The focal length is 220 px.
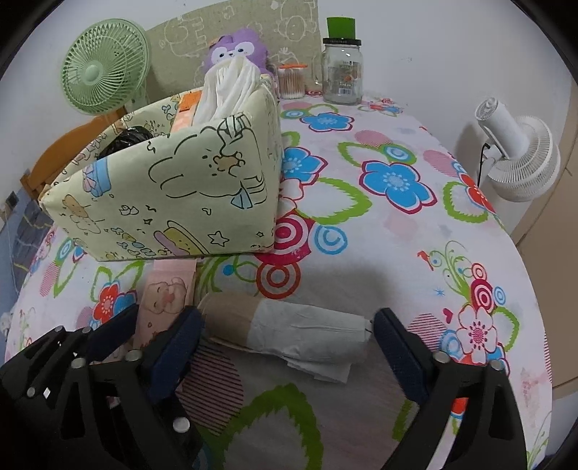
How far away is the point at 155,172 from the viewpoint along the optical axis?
0.09m

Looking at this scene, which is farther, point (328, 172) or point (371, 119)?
point (371, 119)

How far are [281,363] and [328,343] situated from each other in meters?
0.03

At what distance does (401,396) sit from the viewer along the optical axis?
0.298 feet

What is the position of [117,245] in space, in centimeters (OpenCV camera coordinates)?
(-13.6, -0.2, 14.1)

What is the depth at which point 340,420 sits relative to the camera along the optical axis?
0.291 feet

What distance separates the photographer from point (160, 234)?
0.439 feet

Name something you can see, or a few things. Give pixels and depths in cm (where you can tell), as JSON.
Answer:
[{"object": "white fan", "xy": [520, 152]}, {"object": "nearly used-up toilet paper roll", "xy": [289, 325], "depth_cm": 11.1}, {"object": "box", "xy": [181, 188], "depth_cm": 10.5}, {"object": "cotton-swab jar", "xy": [291, 81], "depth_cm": 37.2}, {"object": "green lid", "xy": [342, 28]}]

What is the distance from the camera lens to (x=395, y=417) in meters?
0.08

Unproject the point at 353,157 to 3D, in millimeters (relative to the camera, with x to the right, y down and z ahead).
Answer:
(75, -101, 228)

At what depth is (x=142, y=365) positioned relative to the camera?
0.06m

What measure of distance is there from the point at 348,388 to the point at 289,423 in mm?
37

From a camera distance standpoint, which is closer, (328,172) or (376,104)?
(328,172)

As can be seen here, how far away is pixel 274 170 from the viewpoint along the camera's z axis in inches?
5.87

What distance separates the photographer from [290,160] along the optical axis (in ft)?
0.76

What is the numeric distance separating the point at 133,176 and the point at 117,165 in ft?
0.04

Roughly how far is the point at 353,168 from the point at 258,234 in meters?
0.14
